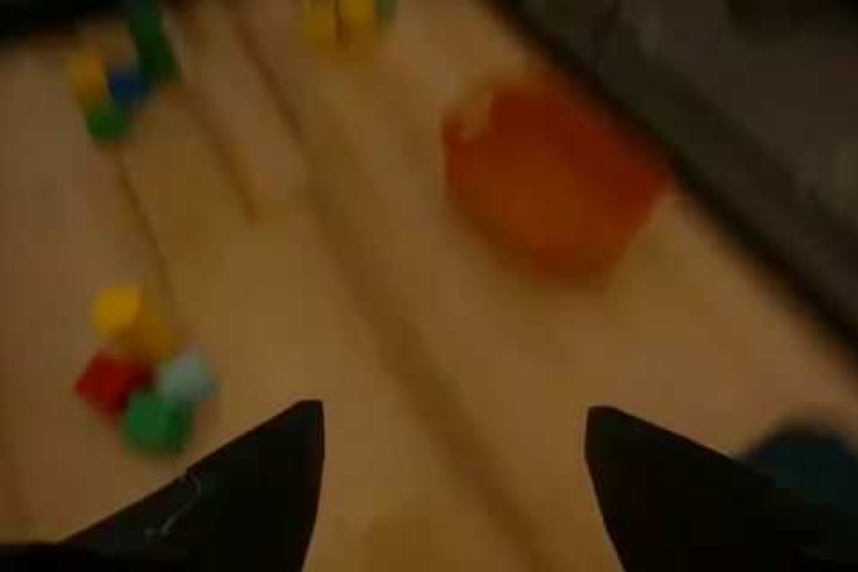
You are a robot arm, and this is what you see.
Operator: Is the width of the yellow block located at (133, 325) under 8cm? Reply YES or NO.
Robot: YES.
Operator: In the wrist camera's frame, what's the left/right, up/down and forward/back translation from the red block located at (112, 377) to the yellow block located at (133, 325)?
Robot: 1.9cm right, 3.2cm up and 1.1cm back.
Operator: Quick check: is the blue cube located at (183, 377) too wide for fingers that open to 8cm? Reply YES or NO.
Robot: NO.
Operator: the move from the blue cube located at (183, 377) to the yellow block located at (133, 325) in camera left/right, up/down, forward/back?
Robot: 2.1cm left, 3.3cm up and 2.5cm back.
